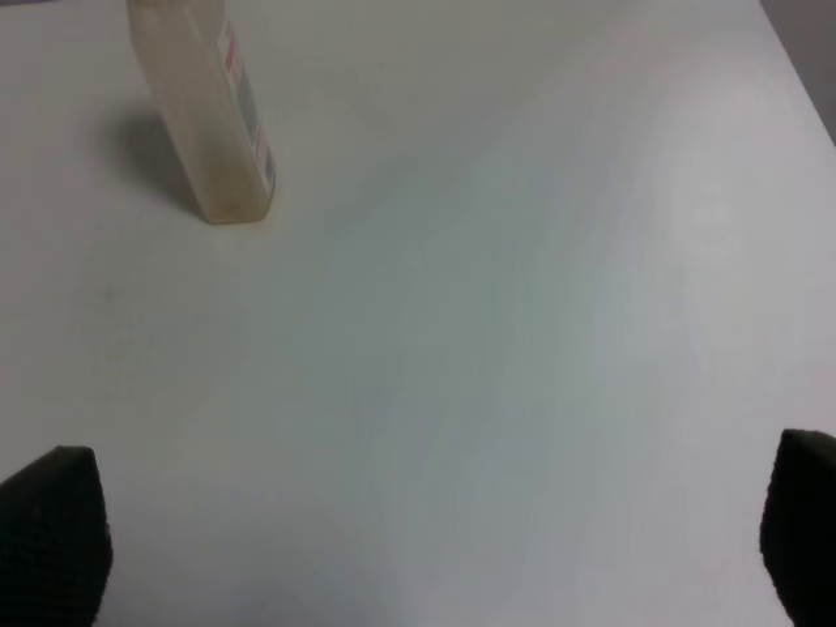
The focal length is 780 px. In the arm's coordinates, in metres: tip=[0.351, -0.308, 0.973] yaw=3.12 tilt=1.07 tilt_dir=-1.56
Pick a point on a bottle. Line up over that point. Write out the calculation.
Bottle: at (209, 119)
Where the gripper would land: below the image
Error right in the image: about -0.126 m
Error up in the image: about 0.312 m
Image right, in the arm's axes = (cos(yaw), sin(yaw)) = (cos(3.12), sin(3.12)) = (-1.000, 0.022)
Image up, in the arm's axes = (-sin(yaw), cos(yaw)) = (-0.022, -1.000)
Move = error right * image right + error up * image up = -0.126 * (-1.000, 0.022) + 0.312 * (-0.022, -1.000) = (0.119, -0.315) m
New position = tip + move = (0.351, -0.308) + (0.119, -0.315) = (0.470, -0.623) m
Distance to move = sqrt(0.119^2 + (-0.315)^2) = 0.337 m
Lined up before moving (within 0.02 m)? 0.337 >= 0.02, so no
